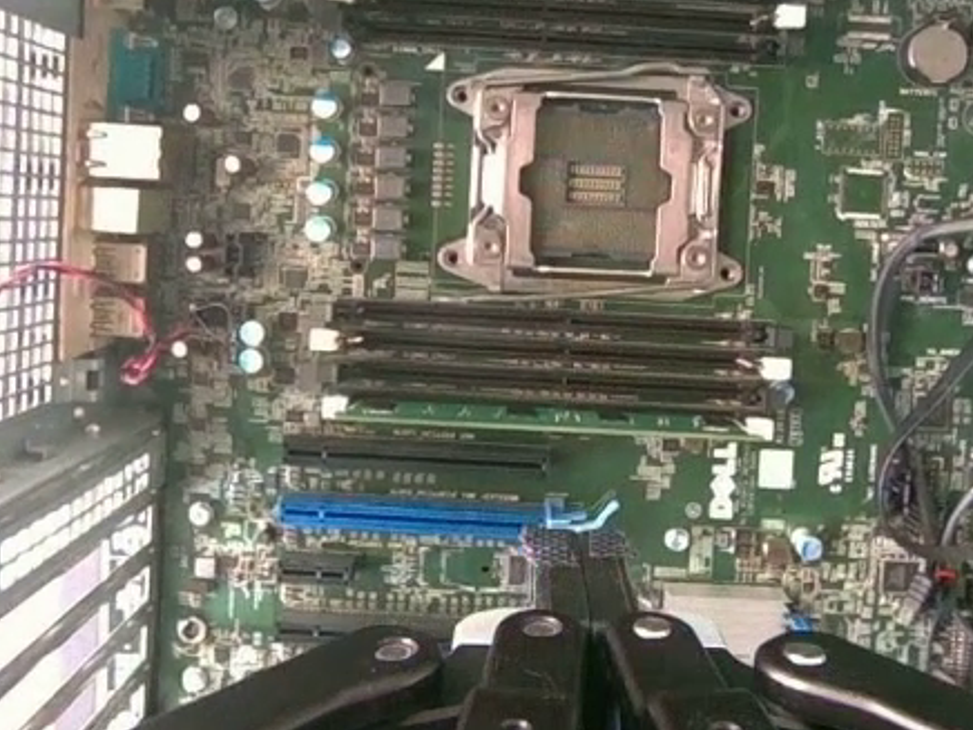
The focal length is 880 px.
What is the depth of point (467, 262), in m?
0.302
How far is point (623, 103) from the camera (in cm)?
30.1
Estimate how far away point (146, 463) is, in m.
0.291
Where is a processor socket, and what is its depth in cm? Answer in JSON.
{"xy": [592, 164], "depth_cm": 30.1}
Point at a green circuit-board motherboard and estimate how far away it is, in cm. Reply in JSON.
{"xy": [543, 193], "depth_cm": 30.1}
